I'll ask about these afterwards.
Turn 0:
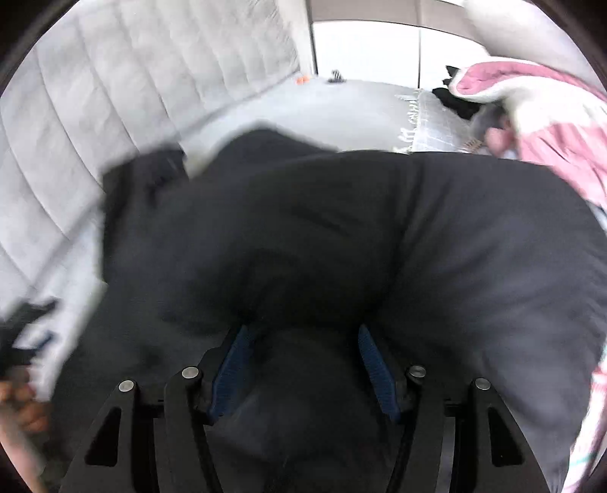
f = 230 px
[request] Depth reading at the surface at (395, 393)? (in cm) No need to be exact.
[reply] Around 7 cm.
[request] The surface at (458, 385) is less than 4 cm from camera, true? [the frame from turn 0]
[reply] No.
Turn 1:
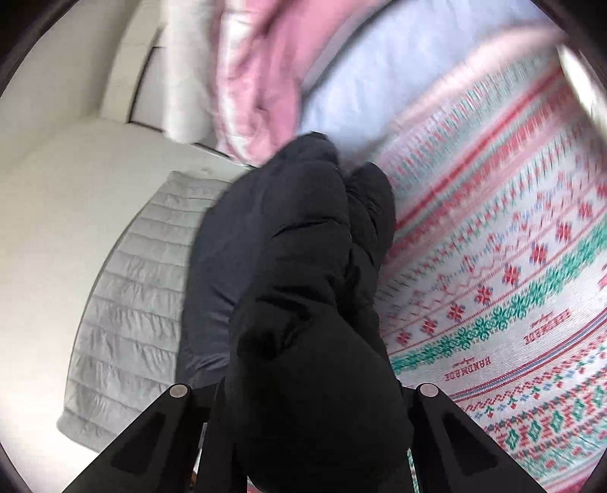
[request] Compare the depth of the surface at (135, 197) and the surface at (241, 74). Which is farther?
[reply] The surface at (135, 197).
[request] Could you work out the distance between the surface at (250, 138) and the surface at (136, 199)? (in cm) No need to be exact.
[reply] Around 126 cm.
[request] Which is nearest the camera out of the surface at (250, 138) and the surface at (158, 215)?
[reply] The surface at (250, 138).
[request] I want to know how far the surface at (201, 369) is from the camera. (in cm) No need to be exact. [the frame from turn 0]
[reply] Around 7 cm.
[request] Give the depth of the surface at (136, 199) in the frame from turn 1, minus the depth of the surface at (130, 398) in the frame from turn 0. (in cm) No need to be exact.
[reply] 111 cm.
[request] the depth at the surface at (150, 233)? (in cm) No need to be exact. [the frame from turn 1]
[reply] Around 106 cm.
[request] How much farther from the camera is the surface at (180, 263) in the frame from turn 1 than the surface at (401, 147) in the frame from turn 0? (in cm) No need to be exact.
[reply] 63 cm.
